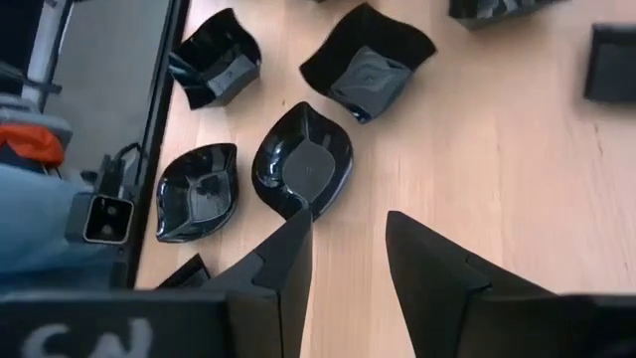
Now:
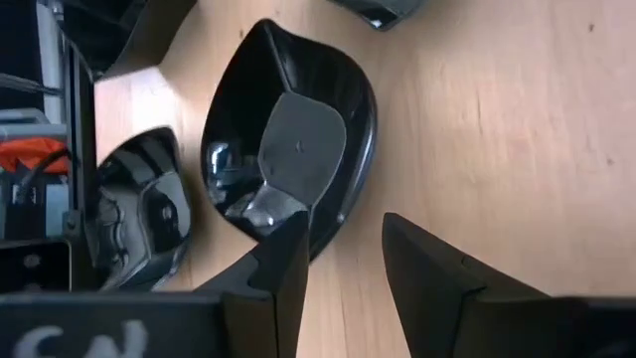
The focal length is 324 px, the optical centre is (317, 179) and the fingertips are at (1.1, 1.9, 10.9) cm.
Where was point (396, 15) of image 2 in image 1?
[370, 116]
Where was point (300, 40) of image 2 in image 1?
[321, 116]
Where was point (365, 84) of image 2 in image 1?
[349, 145]
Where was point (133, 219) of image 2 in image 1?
[194, 192]
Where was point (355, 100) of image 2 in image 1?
[343, 151]
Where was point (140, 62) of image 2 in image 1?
[217, 104]
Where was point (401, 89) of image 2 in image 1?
[365, 153]
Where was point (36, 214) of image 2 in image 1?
[117, 180]
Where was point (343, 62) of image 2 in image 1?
[340, 132]
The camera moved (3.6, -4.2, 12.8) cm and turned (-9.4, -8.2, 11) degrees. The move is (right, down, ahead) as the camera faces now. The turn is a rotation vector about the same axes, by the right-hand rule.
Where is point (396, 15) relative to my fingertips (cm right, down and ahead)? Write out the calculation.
Match in image 1: (370, 116)
Lens distortion: small, but the shift is too small to rely on once the turn is undone
Depth by eye ≈ 12.2 cm
Right of the camera = (x - centre x) × depth / focal length = (396 - 317) × 12.2 / 324 = 3.0 cm
Down from the camera = (y - centre y) × depth / focal length = (15 - 179) × 12.2 / 324 = -6.2 cm
From the fingertips = (right, down, depth) - fingertips = (3.0, -6.2, 12.2) - (1.1, 1.9, 10.9) = (1.9, -8.1, 1.3) cm
Would the fingertips close on that exact spot? no
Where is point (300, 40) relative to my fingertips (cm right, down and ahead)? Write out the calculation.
Match in image 1: (321, 116)
Lens distortion: small
With the camera's turn undone = (321, 116) rotated by (9.4, 8.2, -11) degrees = (351, 54)
Parallax in x = 351 - 300 = 51 px
Pixels from centre = 351 - 317 = 34 px
Depth = (focal length × move right - pixels from centre × move ahead) / parallax = (324 × 3.6 - 34 × 12.8) / 51 = (1166.4 - 435.2) / 51 = 731.2 / 51 = 14.3 cm
Right of the camera = (x - centre x) × depth / focal length = (300 - 317) × 14.3 / 324 = -0.8 cm
Down from the camera = (y - centre y) × depth / focal length = (40 - 179) × 14.3 / 324 = -6.1 cm
From the fingertips = (right, down, depth) - fingertips = (-0.8, -6.1, 14.3) - (1.1, 1.9, 10.9) = (-1.9, -8.0, 3.4) cm
Would the fingertips close on that exact spot? no
